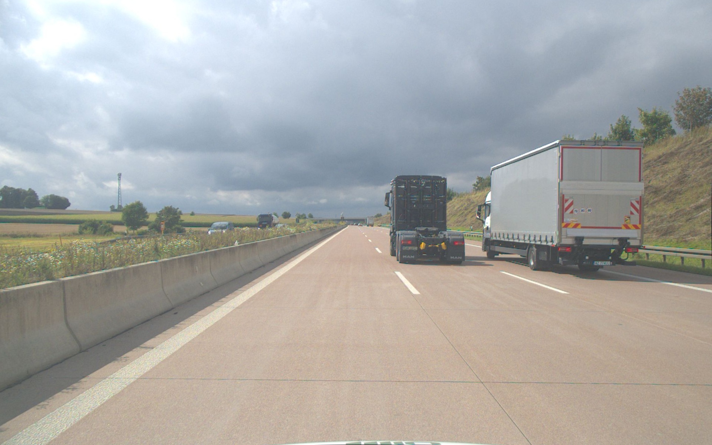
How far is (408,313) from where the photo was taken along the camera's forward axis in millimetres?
10287

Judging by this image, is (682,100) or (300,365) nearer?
(300,365)

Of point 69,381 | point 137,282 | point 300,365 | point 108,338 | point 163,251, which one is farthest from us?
point 163,251

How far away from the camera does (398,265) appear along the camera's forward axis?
857 inches

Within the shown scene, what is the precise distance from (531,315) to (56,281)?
24.3 ft

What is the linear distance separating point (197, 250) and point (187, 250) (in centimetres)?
70

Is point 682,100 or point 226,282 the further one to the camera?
point 682,100

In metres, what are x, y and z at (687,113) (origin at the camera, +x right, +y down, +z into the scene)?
(29.78, -9.22, 54.79)

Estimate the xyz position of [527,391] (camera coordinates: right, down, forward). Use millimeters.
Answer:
(1581, 1568, 5722)

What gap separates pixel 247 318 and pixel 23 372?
408cm

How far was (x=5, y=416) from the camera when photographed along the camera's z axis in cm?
468

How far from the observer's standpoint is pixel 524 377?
6.10 meters

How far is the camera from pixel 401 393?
542cm

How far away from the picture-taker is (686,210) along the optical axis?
33.6m

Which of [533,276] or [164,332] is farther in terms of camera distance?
[533,276]

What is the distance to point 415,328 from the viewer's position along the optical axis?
28.9ft

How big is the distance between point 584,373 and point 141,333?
570 cm

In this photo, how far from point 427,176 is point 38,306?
68.0 ft

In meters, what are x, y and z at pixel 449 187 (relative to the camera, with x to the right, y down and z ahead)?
(3.78, -1.28, 25.79)

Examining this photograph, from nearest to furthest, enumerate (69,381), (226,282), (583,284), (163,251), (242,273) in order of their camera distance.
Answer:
(69,381)
(163,251)
(226,282)
(583,284)
(242,273)

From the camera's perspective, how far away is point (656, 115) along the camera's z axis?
2499 inches

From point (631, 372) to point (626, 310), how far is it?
5.04 meters

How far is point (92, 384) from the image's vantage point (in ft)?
18.5
